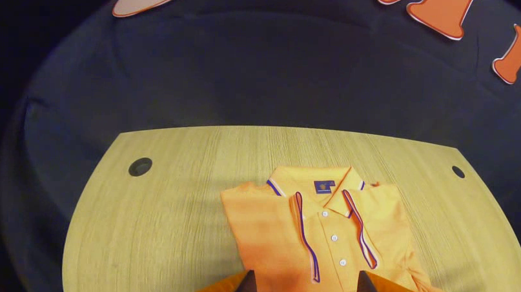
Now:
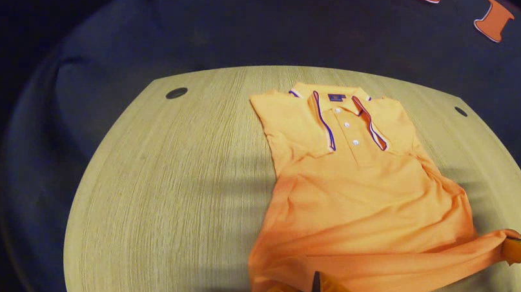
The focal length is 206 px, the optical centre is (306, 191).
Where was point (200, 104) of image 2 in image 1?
[166, 190]
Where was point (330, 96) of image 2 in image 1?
[316, 185]
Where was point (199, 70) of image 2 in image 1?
[166, 128]
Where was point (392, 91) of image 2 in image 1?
[386, 156]
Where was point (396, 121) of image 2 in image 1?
[391, 220]
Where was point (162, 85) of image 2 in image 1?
[124, 149]
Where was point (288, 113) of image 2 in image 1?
[266, 224]
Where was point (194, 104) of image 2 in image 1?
[160, 189]
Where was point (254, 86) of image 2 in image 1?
[228, 161]
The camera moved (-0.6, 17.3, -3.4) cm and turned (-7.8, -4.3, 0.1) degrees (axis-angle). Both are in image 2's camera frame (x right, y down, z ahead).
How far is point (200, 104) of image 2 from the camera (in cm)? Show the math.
Same point in image 1: (166, 190)
Lens distortion: too large to triangulate
Estimated depth ≈ 37.0 cm
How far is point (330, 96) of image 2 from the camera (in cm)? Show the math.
Same point in image 1: (316, 185)
Lens distortion: too large to triangulate
Estimated depth ≈ 40.8 cm
